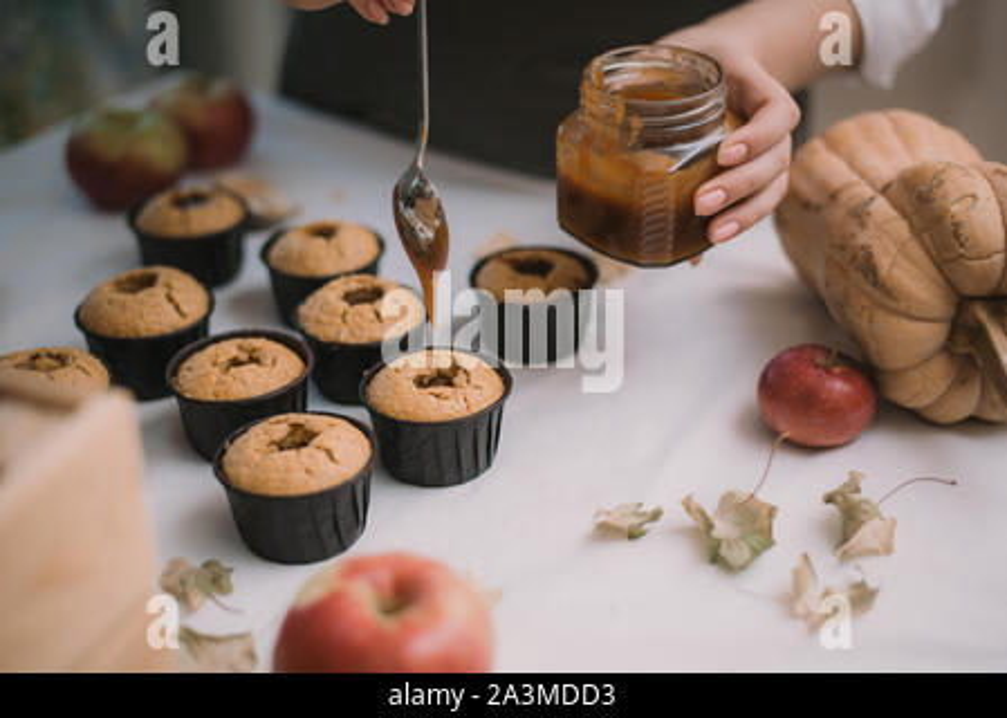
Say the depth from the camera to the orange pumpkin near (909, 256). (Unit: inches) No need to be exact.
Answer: 28
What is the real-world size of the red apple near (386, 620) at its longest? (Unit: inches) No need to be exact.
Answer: 3
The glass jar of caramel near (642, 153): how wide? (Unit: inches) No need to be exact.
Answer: 3
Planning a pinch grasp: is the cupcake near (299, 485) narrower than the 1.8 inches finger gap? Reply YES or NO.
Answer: NO.
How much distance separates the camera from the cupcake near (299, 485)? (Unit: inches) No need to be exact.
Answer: 25
